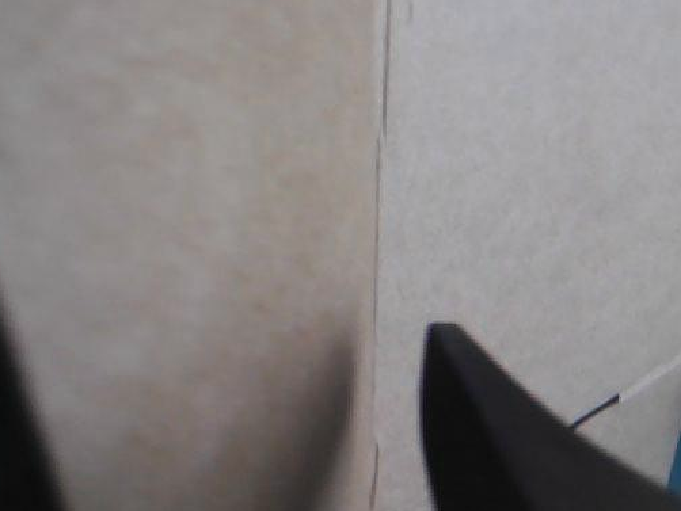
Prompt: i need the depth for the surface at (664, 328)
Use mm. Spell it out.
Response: Two hundred seventy-seven millimetres

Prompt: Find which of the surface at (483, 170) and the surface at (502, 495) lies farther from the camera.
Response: The surface at (483, 170)

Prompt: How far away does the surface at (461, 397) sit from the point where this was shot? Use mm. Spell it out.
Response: Ninety-six millimetres

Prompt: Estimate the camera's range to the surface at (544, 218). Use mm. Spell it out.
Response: One hundred ninety-seven millimetres

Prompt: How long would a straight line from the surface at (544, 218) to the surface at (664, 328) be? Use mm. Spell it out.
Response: One hundred thirteen millimetres

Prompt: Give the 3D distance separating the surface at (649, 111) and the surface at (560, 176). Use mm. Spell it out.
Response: Forty-one millimetres

